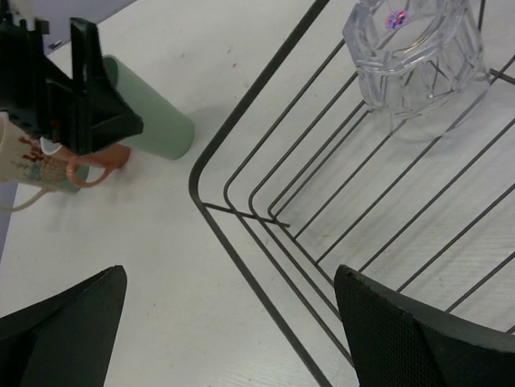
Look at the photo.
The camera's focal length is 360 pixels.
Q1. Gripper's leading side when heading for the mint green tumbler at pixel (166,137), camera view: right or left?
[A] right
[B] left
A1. [B]

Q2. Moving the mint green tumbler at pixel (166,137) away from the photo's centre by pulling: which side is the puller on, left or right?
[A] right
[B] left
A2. [B]

